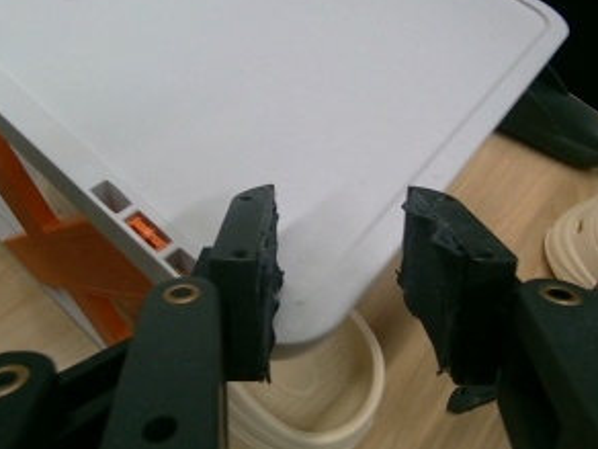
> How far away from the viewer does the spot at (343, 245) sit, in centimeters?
12.0
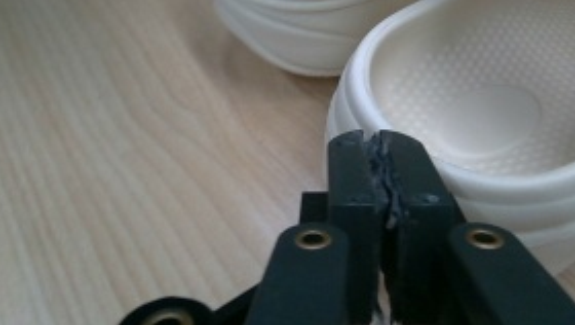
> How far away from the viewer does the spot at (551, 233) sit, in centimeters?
10.1
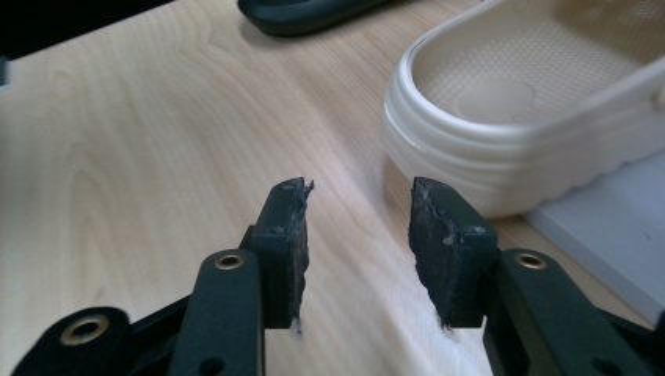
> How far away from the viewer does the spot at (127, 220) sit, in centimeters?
19.0
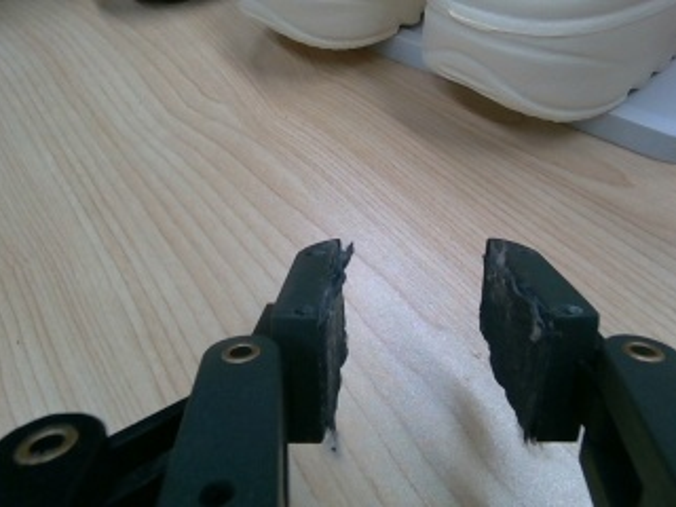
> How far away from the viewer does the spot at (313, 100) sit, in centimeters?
21.9
